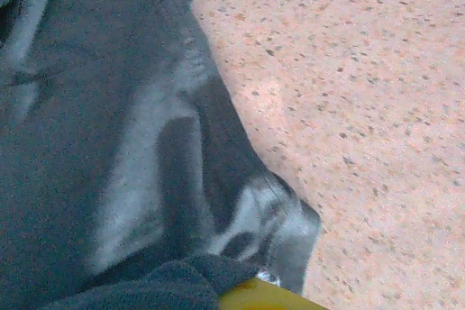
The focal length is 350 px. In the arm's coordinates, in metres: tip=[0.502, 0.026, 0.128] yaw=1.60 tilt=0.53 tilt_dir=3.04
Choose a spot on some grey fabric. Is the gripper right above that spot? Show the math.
Grey fabric: at (182, 290)
Going straight down, the gripper lands at: (197, 232)
Offset right in the image ≈ -0.008 m
Offset up in the image ≈ 0.004 m
Image right, in the arm's axes = (cos(yaw), sin(yaw)) = (cos(1.60), sin(1.60)) = (-0.029, 1.000)
Image up, in the arm's axes = (-sin(yaw), cos(yaw)) = (-1.000, -0.029)
Move = offset right * image right + offset up * image up = -0.008 * (-0.029, 1.000) + 0.004 * (-1.000, -0.029) = (-0.004, -0.008) m
New position = tip + move = (0.502, 0.026) + (-0.004, -0.008) = (0.498, 0.018) m
Length of the move = sqrt((-0.004)^2 + (-0.008)^2) = 0.009 m
Lined up (within 0.02 m)? 0.009 < 0.02, so yes
